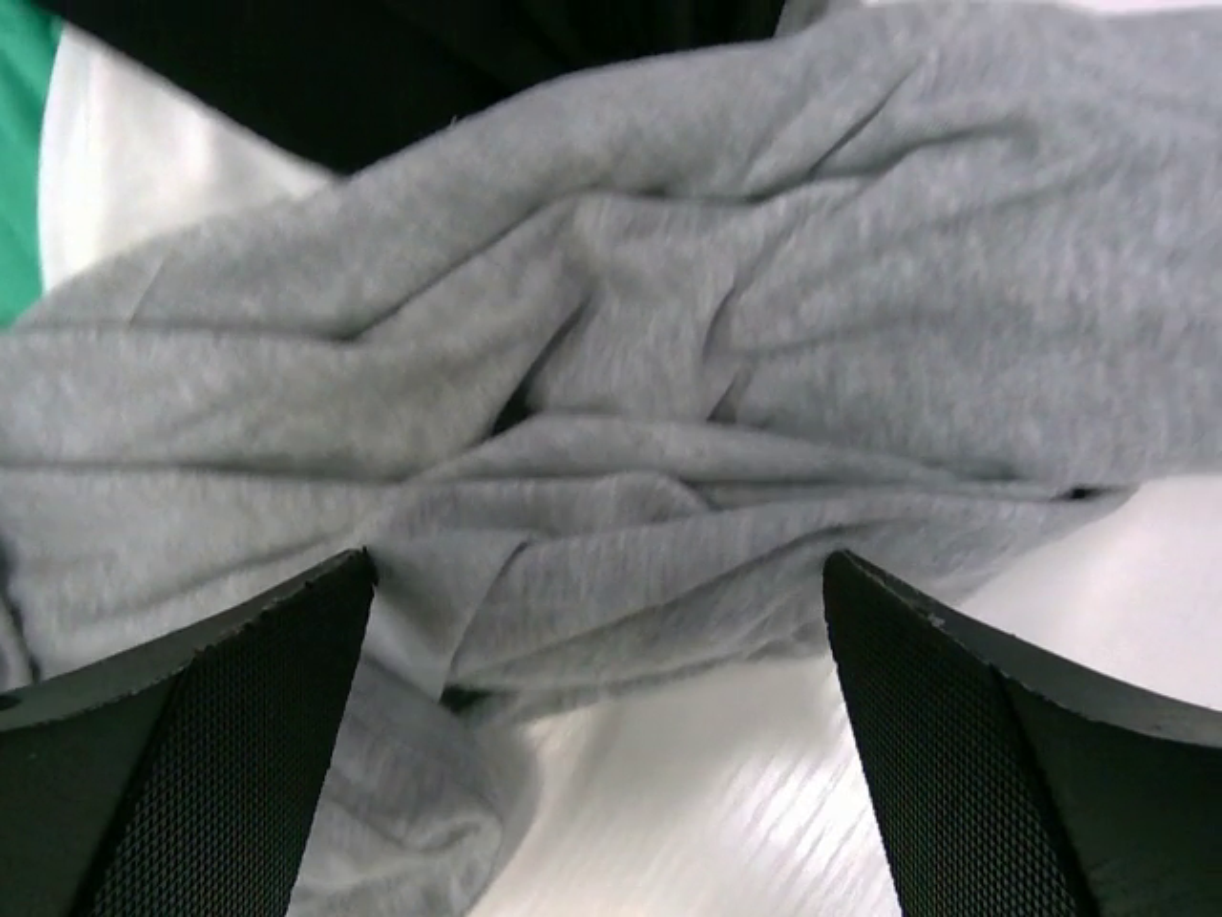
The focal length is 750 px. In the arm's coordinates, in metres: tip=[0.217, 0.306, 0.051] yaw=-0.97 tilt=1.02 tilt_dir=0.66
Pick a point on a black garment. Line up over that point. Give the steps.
Black garment: at (340, 81)
Going straight down, the gripper lands at: (592, 566)
Gap right in the image ~ -0.045 m
Gap up in the image ~ 0.089 m
Image right, in the arm's axes = (cos(yaw), sin(yaw)) = (cos(-0.97), sin(-0.97)) = (0.565, -0.825)
Image up, in the arm's axes = (-sin(yaw), cos(yaw)) = (0.825, 0.565)
Move = gap right * image right + gap up * image up = -0.045 * (0.565, -0.825) + 0.089 * (0.825, 0.565) = (0.048, 0.087) m
Target = tip + move = (0.217, 0.306) + (0.048, 0.087) = (0.265, 0.393) m
Length of the move = sqrt(0.048**2 + 0.087**2) = 0.099 m
Lined up already (within 0.02 m)? 0.099 >= 0.02, so no
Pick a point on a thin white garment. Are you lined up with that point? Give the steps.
Thin white garment: at (707, 797)
Going straight down, the gripper lands at: (592, 566)
Gap right in the image ~ 0.024 m
Gap up in the image ~ -0.055 m
Image right, in the arm's axes = (cos(yaw), sin(yaw)) = (cos(-0.97), sin(-0.97)) = (0.565, -0.825)
Image up, in the arm's axes = (-sin(yaw), cos(yaw)) = (0.825, 0.565)
Move = gap right * image right + gap up * image up = 0.024 * (0.565, -0.825) + (-0.055) * (0.825, 0.565) = (-0.032, -0.051) m
Target = tip + move = (0.217, 0.306) + (-0.032, -0.051) = (0.185, 0.255) m
Length of the move = sqrt((-0.032)**2 + (-0.051)**2) = 0.060 m
Lined up (within 0.02 m)? 0.060 >= 0.02, so no
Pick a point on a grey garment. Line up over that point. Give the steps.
Grey garment: at (863, 285)
Going straight down, the gripper lands at: (592, 566)
Gap right in the image ~ 0.054 m
Gap up in the image ~ 0.055 m
Image right, in the arm's axes = (cos(yaw), sin(yaw)) = (cos(-0.97), sin(-0.97)) = (0.565, -0.825)
Image up, in the arm's axes = (-sin(yaw), cos(yaw)) = (0.825, 0.565)
Move = gap right * image right + gap up * image up = 0.054 * (0.565, -0.825) + 0.055 * (0.825, 0.565) = (0.076, -0.013) m
Target = tip + move = (0.217, 0.306) + (0.076, -0.013) = (0.293, 0.293) m
Length of the move = sqrt(0.076**2 + (-0.013)**2) = 0.077 m
Lined up already (within 0.02 m)? 0.077 >= 0.02, so no
